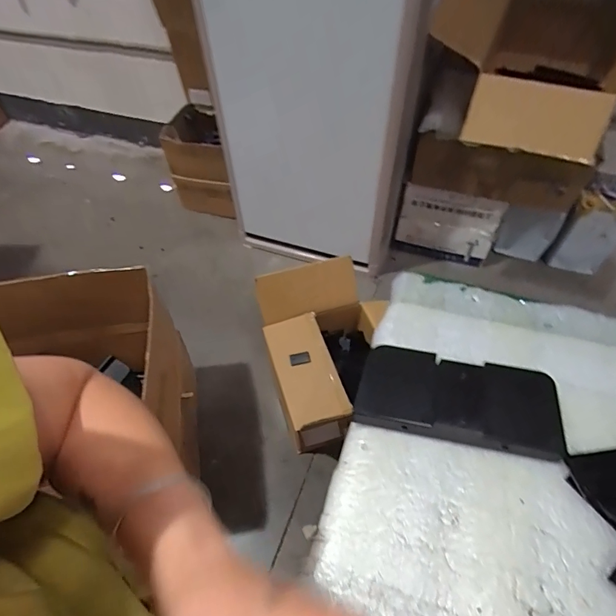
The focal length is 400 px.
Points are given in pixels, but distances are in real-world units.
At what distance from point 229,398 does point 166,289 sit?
59.9 centimetres

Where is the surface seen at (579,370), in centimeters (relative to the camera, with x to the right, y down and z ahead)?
(24.6, 6.1, 36.4)

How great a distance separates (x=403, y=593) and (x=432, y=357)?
18.8 centimetres

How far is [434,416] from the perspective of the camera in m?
0.315

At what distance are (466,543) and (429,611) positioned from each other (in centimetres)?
5.5

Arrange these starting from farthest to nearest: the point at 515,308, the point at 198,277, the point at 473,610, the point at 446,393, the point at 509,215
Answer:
the point at 198,277 → the point at 509,215 → the point at 515,308 → the point at 446,393 → the point at 473,610

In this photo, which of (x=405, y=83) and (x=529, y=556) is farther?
(x=405, y=83)

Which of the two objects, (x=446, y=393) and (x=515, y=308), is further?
(x=515, y=308)

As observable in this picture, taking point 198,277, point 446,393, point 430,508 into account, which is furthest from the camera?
point 198,277

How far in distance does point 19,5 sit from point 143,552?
2444 mm

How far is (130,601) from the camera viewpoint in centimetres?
26.0

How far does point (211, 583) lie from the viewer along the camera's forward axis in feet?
0.508

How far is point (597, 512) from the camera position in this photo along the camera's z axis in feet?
0.939

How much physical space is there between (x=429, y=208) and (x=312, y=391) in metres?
0.794

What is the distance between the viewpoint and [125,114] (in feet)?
7.111

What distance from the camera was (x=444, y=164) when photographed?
51.64 inches

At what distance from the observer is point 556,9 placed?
113.4cm

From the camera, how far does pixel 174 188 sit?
192.6cm

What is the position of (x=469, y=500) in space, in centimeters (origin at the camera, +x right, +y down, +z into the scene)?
(12.5, 15.1, 29.5)

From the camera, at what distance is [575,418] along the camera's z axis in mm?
324

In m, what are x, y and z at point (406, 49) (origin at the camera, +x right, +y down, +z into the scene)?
(0.227, -0.579, 1.037)

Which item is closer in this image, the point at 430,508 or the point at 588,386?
the point at 430,508

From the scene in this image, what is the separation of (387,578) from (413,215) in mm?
1393
